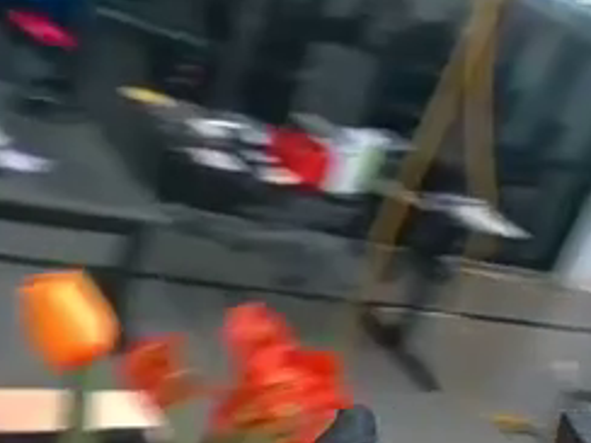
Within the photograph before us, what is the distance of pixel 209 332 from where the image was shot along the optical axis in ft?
10.677

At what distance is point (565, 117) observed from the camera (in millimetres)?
4485

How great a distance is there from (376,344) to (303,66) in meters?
1.364

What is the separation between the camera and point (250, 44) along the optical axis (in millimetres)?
3741

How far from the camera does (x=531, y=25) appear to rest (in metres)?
4.200

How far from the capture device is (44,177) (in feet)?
4.564

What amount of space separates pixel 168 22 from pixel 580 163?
99.83 inches

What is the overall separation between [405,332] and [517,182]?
4.189 ft

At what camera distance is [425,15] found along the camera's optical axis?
396.2 cm

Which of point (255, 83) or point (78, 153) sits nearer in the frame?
point (78, 153)

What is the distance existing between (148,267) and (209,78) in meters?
0.897

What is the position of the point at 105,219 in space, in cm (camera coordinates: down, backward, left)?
(0.0, -137.6, 31.1)

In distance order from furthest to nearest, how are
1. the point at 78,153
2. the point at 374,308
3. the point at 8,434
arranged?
the point at 374,308 > the point at 78,153 > the point at 8,434

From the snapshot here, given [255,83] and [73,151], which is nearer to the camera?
[73,151]

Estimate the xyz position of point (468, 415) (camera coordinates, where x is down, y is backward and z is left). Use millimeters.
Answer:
(850, -3320, -763)

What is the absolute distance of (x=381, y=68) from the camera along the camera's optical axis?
3.998 m

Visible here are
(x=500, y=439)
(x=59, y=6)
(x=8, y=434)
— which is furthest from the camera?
(x=500, y=439)

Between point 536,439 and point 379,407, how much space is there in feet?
2.589

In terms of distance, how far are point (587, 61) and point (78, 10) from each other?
3782 millimetres

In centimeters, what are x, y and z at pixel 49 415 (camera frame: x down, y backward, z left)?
(24.6, -101.9, 30.6)

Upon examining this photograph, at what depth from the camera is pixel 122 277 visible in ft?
10.301

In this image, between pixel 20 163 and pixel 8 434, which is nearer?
pixel 8 434

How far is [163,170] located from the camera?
262.4 cm
